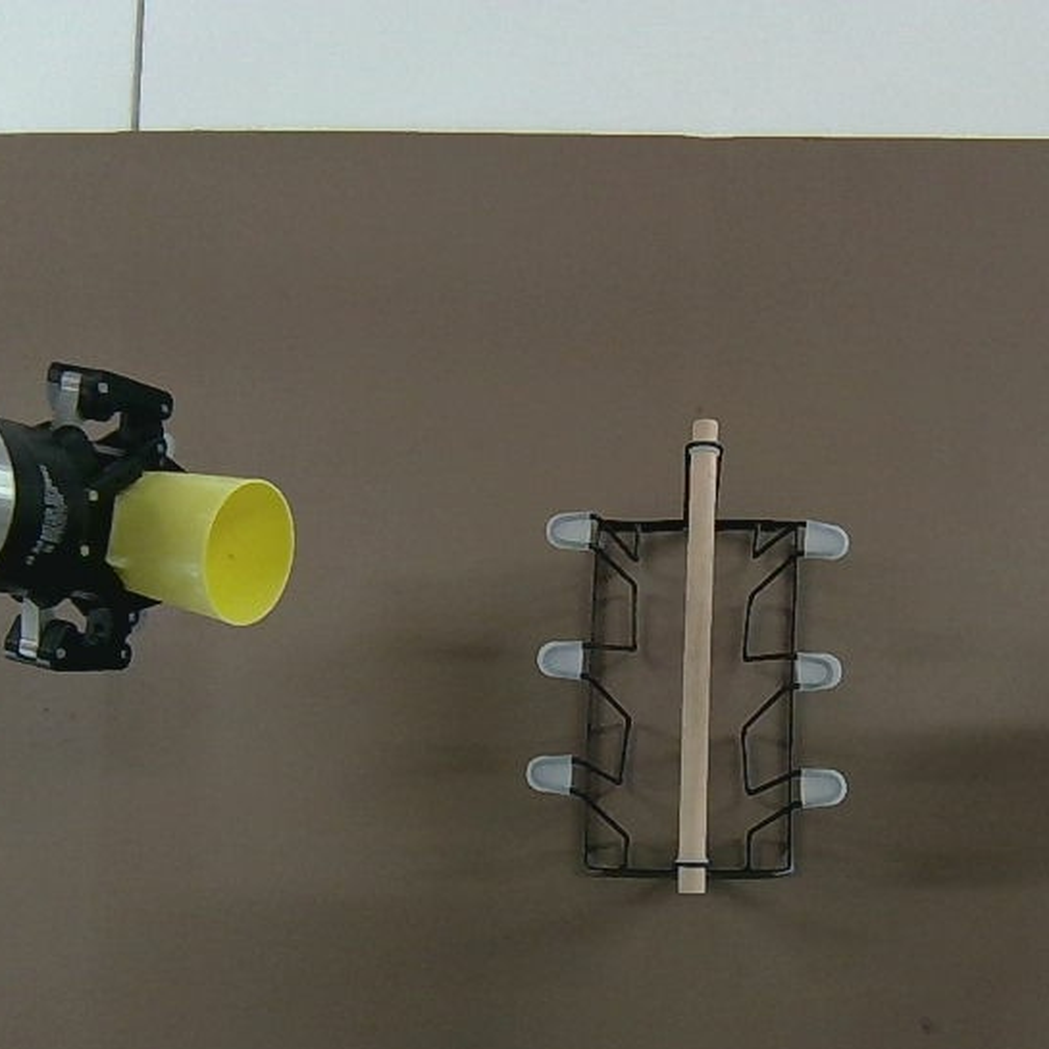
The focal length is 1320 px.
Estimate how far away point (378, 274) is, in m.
0.890
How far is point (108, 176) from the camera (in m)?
0.894
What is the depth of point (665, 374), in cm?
88.4
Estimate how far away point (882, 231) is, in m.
0.890
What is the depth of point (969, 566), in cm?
87.2
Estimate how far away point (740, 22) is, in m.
0.916
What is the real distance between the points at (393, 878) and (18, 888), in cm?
23.8
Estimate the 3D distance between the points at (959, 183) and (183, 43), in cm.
54.3
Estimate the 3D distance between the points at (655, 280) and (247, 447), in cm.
29.5
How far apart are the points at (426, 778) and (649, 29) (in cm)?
53.8
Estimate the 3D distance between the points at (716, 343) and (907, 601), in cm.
21.5
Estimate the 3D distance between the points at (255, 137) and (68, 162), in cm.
12.8
